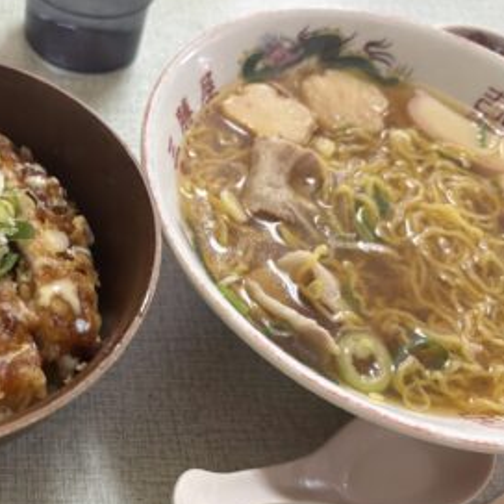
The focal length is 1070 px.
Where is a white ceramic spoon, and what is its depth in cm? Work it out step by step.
Pixel: (340, 482)
Edge pixels: (173, 497), (491, 467)
Size in pixels = sqrt((491 - 173)^2 + (497 - 467)^2) = 319 px
True size ≈ 12.9 cm
Depth = focal length * true size / size in pixels = 1070 * 12.9 / 319 = 43.3 cm
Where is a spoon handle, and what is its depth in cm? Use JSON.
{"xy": [228, 495], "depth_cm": 40.5}
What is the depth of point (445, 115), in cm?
59.4
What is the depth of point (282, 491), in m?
0.419
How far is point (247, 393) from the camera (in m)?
0.466
